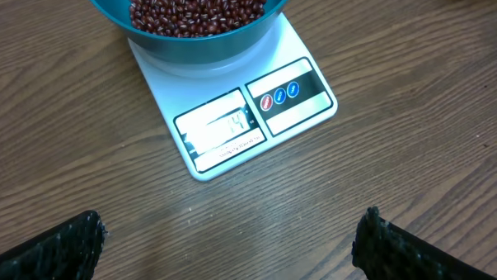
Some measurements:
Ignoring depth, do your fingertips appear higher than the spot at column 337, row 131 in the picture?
No.
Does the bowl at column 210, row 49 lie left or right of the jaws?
Left.
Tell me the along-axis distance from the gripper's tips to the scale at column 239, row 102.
~6.4 inches.
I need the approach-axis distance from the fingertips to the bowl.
~4.9 inches.
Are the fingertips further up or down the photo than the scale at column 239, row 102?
Down.
